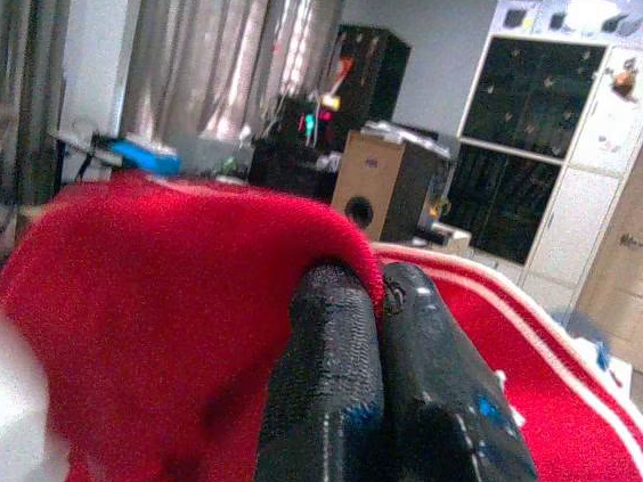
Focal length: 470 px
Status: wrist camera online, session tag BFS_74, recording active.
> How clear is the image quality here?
The image is grainy and somewhat blurry.
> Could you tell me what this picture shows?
A dark gripper holds a piece of red fabric in a room with curtains, a wooden-fronted box and a tall cabinet in the background.
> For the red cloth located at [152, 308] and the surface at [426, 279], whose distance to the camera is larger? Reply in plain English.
When the red cloth located at [152, 308] and the surface at [426, 279] are compared by camera distance, the farther is the red cloth located at [152, 308].
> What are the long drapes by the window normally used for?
Blocking light and giving privacy
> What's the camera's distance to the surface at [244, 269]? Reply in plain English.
Seen from the camera, the surface at [244, 269] lies at a depth of 97 millimetres.
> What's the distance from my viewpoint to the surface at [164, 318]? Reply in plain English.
Along the camera's viewing axis, the surface at [164, 318] is 109 millimetres out.
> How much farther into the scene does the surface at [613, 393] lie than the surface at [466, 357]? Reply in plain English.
The surface at [613, 393] is farther from the camera than the surface at [466, 357] by 65 millimetres.
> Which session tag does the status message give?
BFS_74
